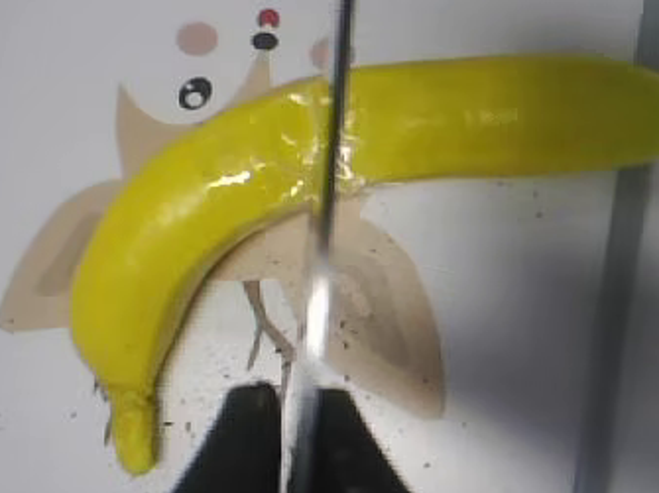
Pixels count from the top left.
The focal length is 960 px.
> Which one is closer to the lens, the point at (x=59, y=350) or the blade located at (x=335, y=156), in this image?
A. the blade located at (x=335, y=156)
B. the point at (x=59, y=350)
A
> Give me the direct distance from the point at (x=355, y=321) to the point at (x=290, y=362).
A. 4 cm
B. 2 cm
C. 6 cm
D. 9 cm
B
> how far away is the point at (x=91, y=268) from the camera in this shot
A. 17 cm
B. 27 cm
B
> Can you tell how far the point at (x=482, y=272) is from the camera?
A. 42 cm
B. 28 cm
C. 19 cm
B
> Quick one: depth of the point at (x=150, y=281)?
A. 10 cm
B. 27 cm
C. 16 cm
B
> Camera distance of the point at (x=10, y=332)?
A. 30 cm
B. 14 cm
A
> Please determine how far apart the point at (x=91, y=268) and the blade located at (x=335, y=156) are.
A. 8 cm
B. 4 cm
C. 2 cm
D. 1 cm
A
